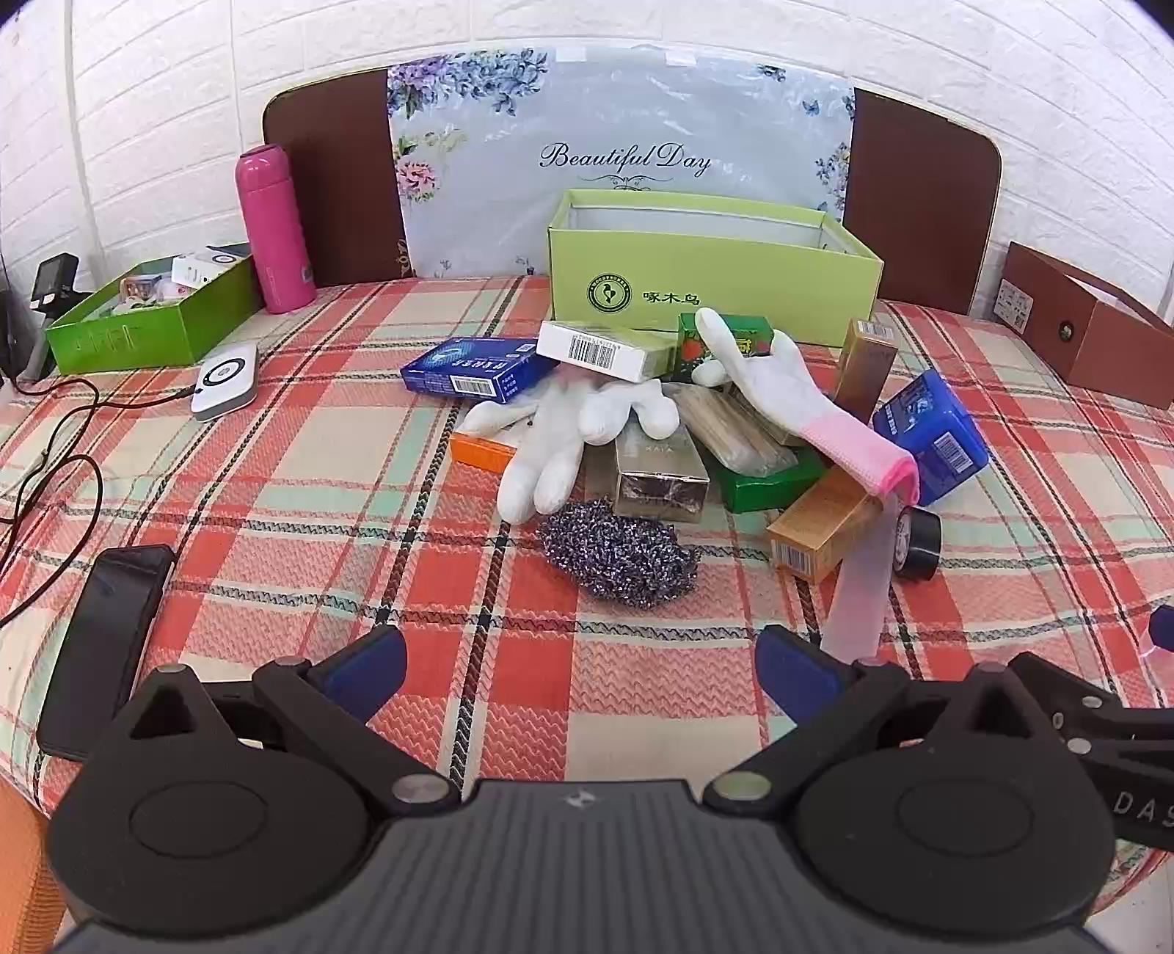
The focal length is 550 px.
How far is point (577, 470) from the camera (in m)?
0.277
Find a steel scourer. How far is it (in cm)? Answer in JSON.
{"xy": [620, 554], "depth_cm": 23.1}
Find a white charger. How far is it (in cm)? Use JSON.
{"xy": [225, 381], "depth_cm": 37.4}
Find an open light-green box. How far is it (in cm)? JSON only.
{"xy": [715, 293], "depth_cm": 40.9}
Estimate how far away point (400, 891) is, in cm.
4.2
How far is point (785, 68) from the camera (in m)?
0.394
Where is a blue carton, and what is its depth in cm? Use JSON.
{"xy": [469, 370], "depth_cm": 33.2}
